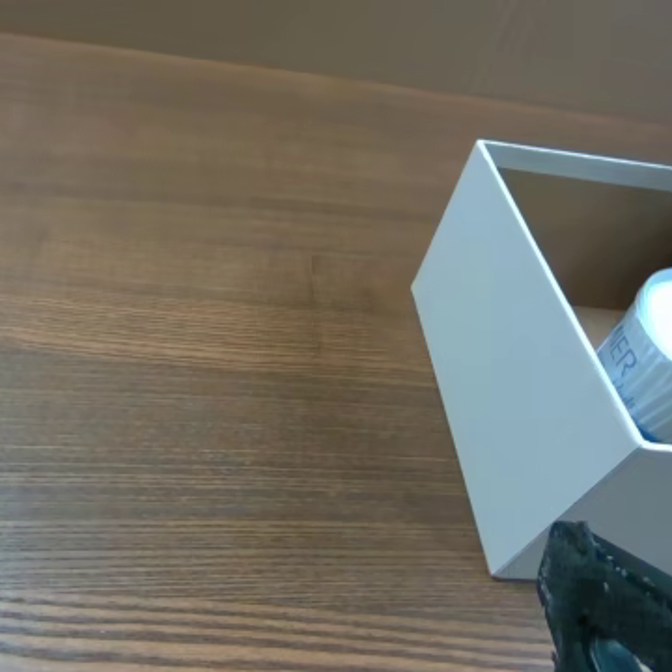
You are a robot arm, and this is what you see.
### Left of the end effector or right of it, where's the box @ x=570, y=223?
The box @ x=570, y=223? right.

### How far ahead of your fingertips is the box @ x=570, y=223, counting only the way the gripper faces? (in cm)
26.2cm ahead.

